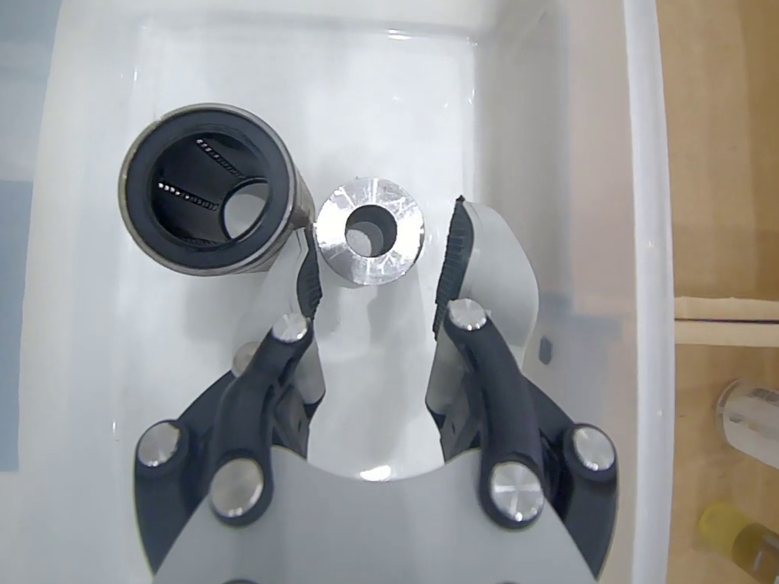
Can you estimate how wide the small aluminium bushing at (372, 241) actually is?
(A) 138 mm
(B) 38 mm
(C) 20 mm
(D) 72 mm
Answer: (B)
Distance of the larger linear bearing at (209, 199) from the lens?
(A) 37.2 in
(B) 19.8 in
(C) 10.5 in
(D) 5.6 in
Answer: (D)
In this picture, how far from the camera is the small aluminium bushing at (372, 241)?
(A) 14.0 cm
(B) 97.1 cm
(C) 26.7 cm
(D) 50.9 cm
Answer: (A)
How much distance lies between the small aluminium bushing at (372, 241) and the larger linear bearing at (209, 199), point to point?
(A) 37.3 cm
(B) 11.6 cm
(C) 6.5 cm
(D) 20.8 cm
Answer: (C)
